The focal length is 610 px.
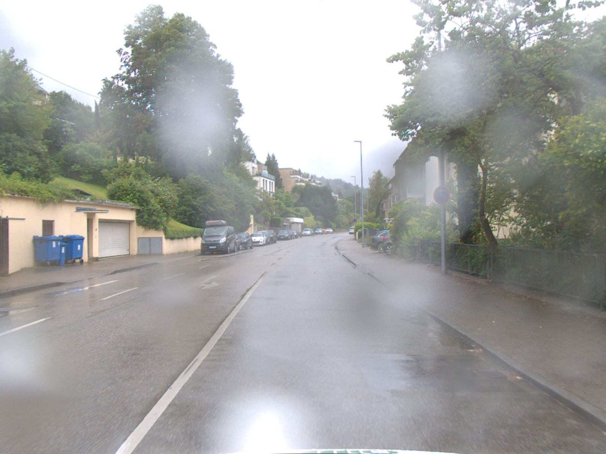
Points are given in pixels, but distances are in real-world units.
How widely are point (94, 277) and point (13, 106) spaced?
396 inches

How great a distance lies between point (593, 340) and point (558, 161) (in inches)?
123

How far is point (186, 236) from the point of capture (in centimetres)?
4707

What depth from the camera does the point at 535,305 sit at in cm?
1142

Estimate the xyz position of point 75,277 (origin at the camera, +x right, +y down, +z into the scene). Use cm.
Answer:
(-849, 178, 2306)

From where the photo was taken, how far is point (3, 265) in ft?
83.3

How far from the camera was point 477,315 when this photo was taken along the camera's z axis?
35.3 ft

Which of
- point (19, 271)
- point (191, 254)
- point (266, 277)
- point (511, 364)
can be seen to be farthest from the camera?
point (191, 254)

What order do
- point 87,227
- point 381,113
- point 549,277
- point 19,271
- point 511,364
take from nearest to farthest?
point 511,364
point 549,277
point 381,113
point 19,271
point 87,227

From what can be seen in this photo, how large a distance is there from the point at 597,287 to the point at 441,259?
11647 mm

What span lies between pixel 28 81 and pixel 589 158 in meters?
29.1

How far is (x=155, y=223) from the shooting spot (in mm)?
41176

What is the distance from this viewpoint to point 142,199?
4119 cm

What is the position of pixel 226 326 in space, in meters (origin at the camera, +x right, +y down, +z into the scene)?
(-1.23, 1.54, 9.94)

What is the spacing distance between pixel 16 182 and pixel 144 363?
2265 centimetres

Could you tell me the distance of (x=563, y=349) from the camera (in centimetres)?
764

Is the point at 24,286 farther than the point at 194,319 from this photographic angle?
Yes

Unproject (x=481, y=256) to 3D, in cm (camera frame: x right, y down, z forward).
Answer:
(499, 79, 1698)

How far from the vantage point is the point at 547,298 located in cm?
1223

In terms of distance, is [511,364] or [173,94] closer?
[511,364]

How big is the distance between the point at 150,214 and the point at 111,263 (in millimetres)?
11274

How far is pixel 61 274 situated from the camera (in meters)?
23.3

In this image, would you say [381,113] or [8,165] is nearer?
[381,113]
